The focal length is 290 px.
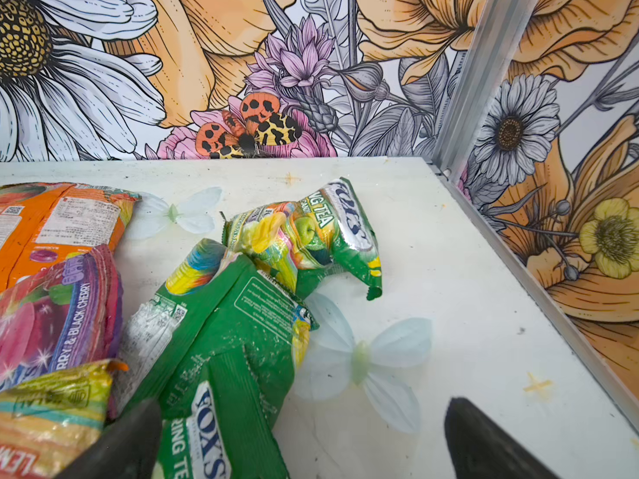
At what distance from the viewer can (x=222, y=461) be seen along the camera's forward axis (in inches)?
4.62

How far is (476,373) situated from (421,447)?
69 mm

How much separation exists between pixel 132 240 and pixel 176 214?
5.1 cm

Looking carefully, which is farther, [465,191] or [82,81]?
[465,191]

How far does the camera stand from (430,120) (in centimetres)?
45.9

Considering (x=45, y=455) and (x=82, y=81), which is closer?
(x=45, y=455)

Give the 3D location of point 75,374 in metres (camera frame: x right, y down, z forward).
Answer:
(-0.089, 0.046, 0.099)

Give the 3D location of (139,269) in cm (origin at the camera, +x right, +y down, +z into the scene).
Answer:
(-16.2, 2.6, 25.1)

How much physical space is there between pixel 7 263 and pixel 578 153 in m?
0.508

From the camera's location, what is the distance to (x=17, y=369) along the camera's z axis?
136 millimetres

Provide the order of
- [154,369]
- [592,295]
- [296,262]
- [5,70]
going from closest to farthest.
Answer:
[154,369], [296,262], [592,295], [5,70]

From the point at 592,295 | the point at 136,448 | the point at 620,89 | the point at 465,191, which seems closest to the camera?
the point at 136,448

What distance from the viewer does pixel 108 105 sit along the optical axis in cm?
36.6

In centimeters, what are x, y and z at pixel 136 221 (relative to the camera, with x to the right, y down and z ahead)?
(-19.4, -1.8, 29.6)

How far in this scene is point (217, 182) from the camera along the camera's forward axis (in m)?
0.359

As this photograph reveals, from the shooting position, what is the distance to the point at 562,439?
18.8 cm

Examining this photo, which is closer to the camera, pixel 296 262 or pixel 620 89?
pixel 296 262

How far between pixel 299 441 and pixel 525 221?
352mm

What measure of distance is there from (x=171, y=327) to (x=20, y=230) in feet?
0.575

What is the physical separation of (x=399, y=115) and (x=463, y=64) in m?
0.096

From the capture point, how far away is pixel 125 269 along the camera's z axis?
0.819 ft

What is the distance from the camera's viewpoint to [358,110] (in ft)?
1.409

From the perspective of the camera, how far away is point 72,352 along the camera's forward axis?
0.141 m
